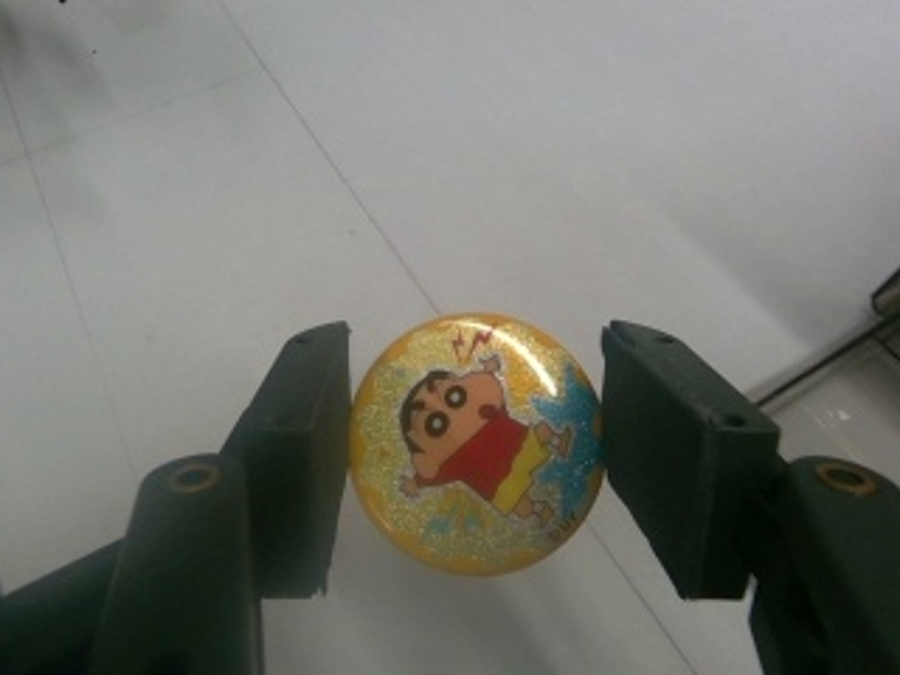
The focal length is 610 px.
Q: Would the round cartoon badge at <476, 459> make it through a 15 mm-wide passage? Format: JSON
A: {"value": false}
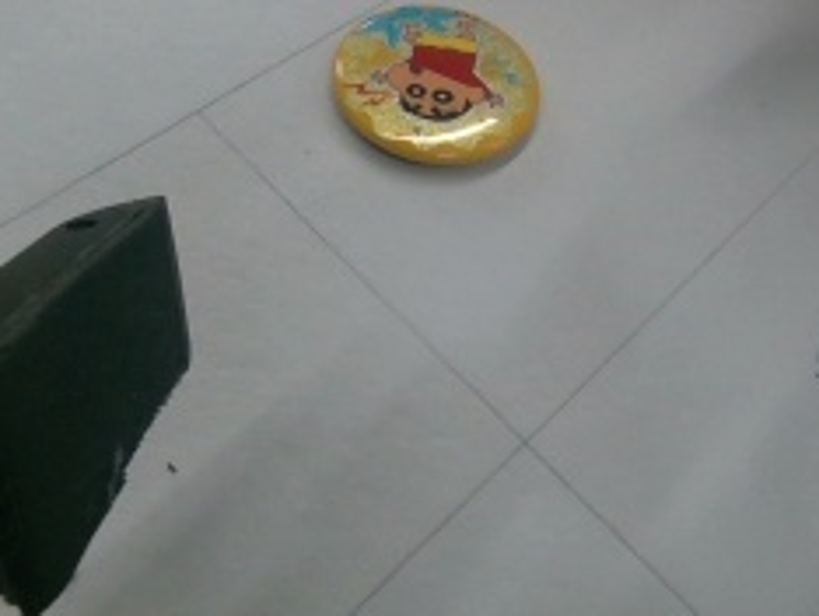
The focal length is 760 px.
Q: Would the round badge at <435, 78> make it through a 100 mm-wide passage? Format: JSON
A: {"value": true}
